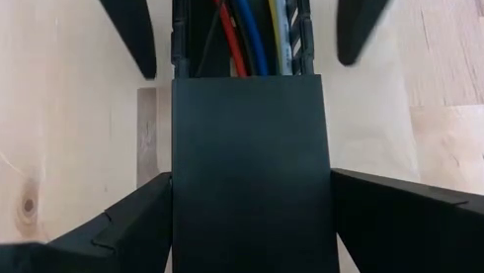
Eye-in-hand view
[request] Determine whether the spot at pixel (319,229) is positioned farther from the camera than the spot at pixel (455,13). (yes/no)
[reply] no
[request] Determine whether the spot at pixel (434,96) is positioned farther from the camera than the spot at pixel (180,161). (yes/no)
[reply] yes
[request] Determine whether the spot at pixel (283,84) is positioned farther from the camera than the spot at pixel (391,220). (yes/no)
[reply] yes
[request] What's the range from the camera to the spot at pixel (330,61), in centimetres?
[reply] 16
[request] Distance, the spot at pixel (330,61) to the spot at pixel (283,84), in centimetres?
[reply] 7
